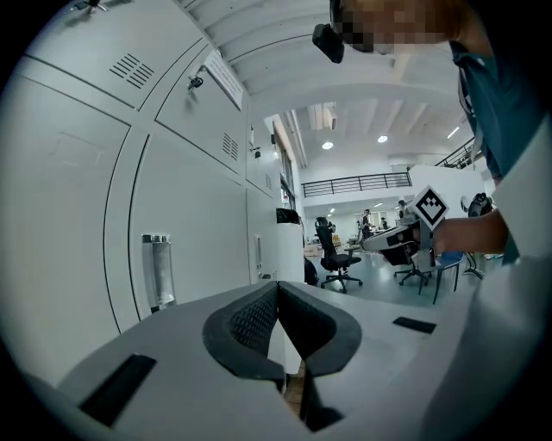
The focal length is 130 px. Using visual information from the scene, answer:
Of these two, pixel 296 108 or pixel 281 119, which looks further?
pixel 281 119

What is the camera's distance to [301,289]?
3.49 inches

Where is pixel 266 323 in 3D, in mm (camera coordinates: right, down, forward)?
(-7, 79, 82)

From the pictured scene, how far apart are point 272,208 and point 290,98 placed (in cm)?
148.6

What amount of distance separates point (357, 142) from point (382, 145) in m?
1.44

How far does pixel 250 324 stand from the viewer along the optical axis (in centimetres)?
6.9

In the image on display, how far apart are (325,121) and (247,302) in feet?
20.81

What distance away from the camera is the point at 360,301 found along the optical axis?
0.07 meters

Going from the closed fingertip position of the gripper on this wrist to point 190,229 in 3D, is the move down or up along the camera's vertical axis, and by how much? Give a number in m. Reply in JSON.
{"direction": "up", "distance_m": 0.036}

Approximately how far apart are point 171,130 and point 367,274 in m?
3.35

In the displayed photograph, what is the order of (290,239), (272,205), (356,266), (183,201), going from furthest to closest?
(356,266) > (290,239) > (272,205) > (183,201)

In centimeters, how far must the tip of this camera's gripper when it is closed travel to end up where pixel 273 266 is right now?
48.8

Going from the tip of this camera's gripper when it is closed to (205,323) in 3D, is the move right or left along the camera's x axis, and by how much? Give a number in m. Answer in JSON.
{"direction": "left", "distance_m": 0.043}

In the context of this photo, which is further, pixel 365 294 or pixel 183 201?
pixel 365 294

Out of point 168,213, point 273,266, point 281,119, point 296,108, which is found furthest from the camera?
point 281,119

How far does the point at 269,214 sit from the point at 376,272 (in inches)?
123.09

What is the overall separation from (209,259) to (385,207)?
784.9cm

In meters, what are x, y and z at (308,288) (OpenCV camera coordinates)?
(0.025, 0.054, 0.093)

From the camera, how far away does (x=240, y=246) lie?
0.34 m

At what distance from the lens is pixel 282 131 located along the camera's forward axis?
440.5cm

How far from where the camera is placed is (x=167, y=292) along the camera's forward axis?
0.466 feet

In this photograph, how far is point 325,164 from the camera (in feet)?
21.24

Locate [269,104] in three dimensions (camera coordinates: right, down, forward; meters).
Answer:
(-0.075, -1.405, 1.283)

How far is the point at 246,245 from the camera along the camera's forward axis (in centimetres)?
37.3

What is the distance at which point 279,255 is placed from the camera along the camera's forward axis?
2.341 feet

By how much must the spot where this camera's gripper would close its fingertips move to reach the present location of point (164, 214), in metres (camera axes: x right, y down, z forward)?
(-0.174, -0.061, 0.050)
